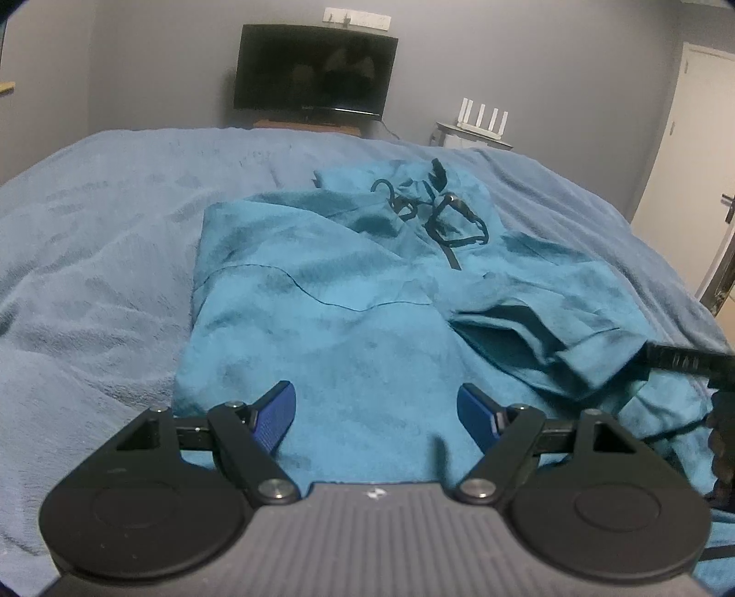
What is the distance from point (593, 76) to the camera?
1.481 metres

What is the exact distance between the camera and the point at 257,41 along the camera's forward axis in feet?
3.737

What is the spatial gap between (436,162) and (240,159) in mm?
348

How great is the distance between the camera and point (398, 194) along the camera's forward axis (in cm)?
45.7

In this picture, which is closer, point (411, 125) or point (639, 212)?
point (411, 125)

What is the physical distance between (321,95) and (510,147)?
103.9cm

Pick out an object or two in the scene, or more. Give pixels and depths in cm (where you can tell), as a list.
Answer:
- white router [480,132]: 165.2 cm
- light blue bedspread [92,230]: 30.1 cm
- large teal hoodie [322,285]: 26.7 cm
- white door [689,138]
- dark television [315,69]: 129.3 cm

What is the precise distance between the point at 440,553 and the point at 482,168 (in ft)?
2.995

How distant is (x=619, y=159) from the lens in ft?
6.017

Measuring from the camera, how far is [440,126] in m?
1.614

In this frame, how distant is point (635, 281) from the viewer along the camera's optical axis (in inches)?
18.73

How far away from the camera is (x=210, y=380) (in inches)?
6.82

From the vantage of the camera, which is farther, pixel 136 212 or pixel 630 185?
pixel 630 185

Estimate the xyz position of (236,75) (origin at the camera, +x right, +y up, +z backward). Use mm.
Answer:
(-652, 1079, -1231)

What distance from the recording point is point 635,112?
1.609 m

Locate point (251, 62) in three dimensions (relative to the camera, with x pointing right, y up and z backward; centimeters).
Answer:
(-57.5, 112.7, -120.3)

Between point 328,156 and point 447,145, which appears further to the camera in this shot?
point 447,145

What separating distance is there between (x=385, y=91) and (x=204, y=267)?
5.050 ft
